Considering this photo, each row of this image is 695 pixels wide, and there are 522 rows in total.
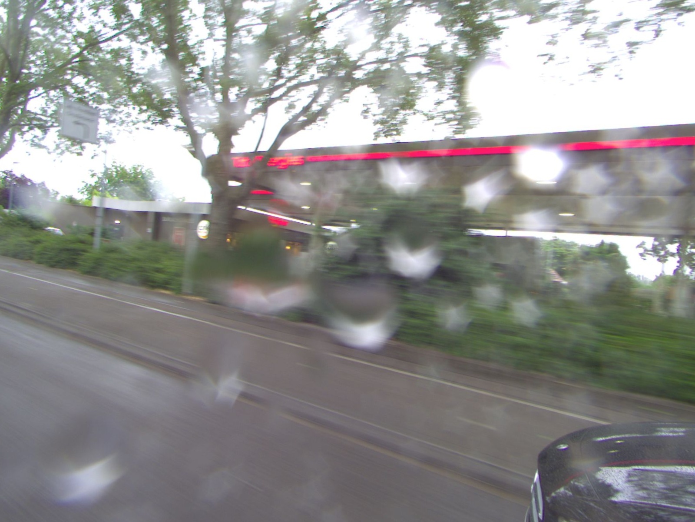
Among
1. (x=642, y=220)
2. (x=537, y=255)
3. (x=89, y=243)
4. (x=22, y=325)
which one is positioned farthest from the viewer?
(x=642, y=220)

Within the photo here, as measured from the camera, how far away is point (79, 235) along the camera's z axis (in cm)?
1676

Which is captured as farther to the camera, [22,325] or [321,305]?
[321,305]

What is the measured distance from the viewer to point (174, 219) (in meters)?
33.3

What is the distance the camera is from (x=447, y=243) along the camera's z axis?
8.47 m

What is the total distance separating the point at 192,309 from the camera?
9.80 m

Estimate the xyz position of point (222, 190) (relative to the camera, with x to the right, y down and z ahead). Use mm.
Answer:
(-4860, -2637, 16812)

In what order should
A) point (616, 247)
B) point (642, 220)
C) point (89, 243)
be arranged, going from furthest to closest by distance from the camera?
1. point (616, 247)
2. point (642, 220)
3. point (89, 243)

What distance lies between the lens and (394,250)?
8.79 m

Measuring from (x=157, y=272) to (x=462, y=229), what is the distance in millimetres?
8983

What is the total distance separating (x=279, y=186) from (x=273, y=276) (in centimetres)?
1337

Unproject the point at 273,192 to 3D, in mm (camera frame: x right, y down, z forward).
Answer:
(-4176, -3719, 24407)

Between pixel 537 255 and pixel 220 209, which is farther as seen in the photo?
pixel 537 255

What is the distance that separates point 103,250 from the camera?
14.6 m

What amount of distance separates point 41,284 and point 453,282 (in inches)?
408

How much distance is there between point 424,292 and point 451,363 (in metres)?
2.41

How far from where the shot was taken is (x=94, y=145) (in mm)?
14961

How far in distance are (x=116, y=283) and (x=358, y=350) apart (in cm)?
852

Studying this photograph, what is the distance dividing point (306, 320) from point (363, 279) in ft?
5.65

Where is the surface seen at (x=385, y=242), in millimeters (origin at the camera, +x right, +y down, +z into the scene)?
(789, -374, 9041)

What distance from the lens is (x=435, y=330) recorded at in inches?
313

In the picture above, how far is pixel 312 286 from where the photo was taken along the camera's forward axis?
1060cm

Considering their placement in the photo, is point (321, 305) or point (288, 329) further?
point (321, 305)
